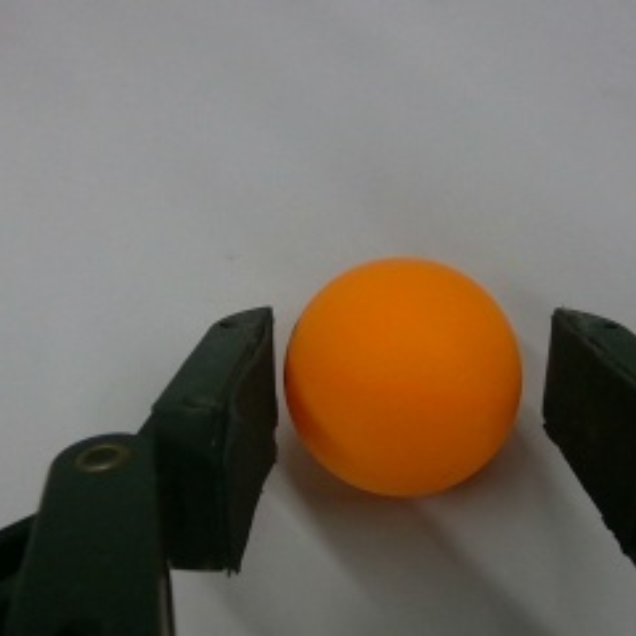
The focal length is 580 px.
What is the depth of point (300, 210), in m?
0.133
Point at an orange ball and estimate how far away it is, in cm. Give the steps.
Location: (404, 374)
Opposite edges: (402, 258), (402, 496)
Size in the image = 496 - 258 = 238 px
Real size ≈ 3.5 cm
Distance from the camera = focal length × real size / size in the image = 580 × 3.5 / 238 = 8.5 cm
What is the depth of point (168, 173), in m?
0.136
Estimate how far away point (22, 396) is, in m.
0.115
